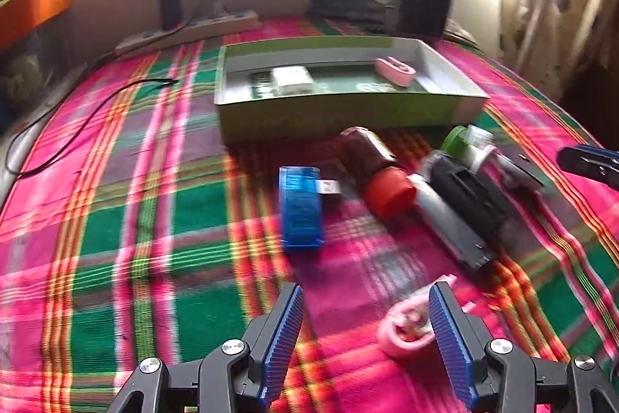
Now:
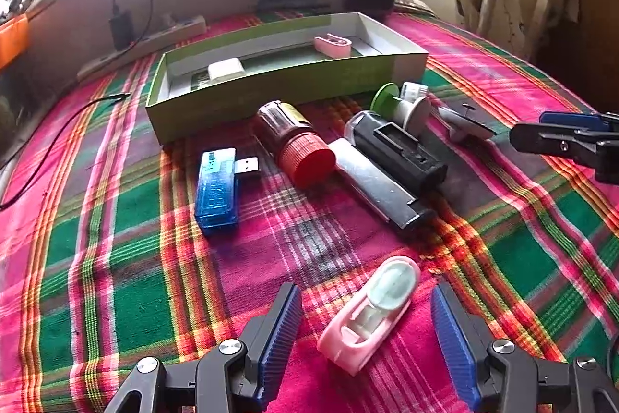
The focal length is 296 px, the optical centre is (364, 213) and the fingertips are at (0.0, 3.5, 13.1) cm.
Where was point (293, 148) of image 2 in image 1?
[383, 180]
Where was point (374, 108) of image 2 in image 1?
[445, 148]
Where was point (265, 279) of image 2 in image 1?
[351, 305]
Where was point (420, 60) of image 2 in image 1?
[480, 103]
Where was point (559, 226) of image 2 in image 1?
[587, 276]
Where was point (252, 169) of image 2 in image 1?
[332, 192]
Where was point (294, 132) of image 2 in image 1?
[385, 165]
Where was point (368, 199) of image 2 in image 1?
[444, 238]
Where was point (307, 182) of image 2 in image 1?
[391, 215]
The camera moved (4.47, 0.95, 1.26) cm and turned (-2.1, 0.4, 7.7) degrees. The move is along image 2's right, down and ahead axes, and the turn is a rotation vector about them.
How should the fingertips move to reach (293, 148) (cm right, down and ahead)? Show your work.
In image 1: (383, 180)
Lens distortion: small
Without the rotation = (383, 180) rotated by (2.1, -0.4, -7.7) degrees = (376, 167)
Parallax in x = 376 - 293 = 83 px
Pixels from centre = 376 - 364 = 12 px
Depth = (focal length * move right - pixels from centre * move ahead) / parallax = (296 * 4.47 - 12 * 1.26) / 83 = (1323.12 - 15.12) / 83 = 1308 / 83 = 15.8 cm
Right of the camera ~ -3.9 cm
Down from the camera ~ -3.6 cm
Offset = (right, down, depth) - fingertips = (-3.9, -3.6, 15.8) - (0.0, 3.5, 13.1) = (-3.9, -7.1, 2.7) cm
If I closed now, would that point be between the fingertips? no
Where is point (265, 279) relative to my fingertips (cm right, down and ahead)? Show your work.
In image 1: (351, 305)
Lens distortion: small
Without the rotation = (351, 305) rotated by (2.1, -0.4, -7.7) degrees = (361, 294)
Parallax in x = 361 - 265 = 96 px
Pixels from centre = 361 - 364 = -3 px
Depth = (focal length * move right - pixels from centre * move ahead) / parallax = (296 * 4.47 - (-3) * 1.26) / 96 = (1323.12 - (-3.78)) / 96 = 1326.9 / 96 = 13.8 cm
Right of the camera ~ -4.9 cm
Down from the camera ~ 3.2 cm
Offset = (right, down, depth) - fingertips = (-4.9, 3.2, 13.8) - (0.0, 3.5, 13.1) = (-4.9, -0.3, 0.7) cm
If I closed now, would that point be between the fingertips? maybe
